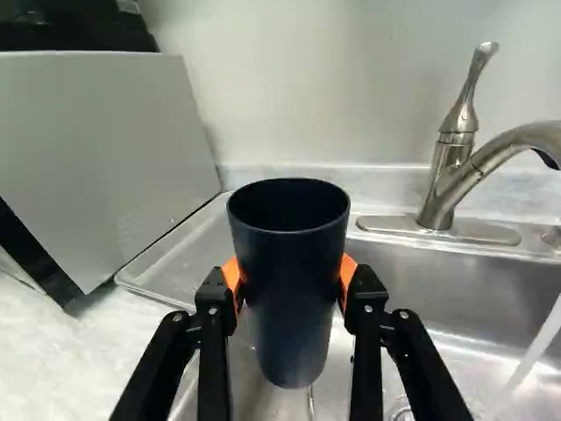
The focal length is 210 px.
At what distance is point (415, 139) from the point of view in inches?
16.17

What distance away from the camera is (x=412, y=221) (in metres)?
0.393

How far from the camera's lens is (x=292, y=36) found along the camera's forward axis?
0.388m

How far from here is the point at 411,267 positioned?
378 millimetres

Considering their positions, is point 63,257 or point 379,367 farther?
point 63,257

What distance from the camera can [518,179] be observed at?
0.366 meters

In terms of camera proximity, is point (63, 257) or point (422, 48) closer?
point (63, 257)

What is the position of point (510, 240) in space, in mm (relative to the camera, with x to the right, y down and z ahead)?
(362, 37, 334)

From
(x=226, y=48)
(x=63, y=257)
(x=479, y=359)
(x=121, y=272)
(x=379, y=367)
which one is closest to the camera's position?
(x=379, y=367)

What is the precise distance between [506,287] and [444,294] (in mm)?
89

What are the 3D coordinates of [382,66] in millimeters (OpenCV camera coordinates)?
(166, -270, 368)

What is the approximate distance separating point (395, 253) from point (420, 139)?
0.230 meters

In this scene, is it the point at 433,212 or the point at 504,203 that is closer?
the point at 433,212

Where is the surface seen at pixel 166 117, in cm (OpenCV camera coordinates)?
(-22.8, -18.8, 38.5)

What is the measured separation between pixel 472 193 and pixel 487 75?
20.0 centimetres

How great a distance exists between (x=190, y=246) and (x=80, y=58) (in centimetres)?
31.9

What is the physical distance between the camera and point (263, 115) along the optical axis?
0.484 metres

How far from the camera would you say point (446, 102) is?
365mm

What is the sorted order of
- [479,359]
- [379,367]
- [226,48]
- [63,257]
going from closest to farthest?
[379,367], [63,257], [479,359], [226,48]

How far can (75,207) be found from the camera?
275mm

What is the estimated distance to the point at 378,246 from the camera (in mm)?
385

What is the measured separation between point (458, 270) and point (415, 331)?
0.331m

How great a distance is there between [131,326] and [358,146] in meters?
0.502
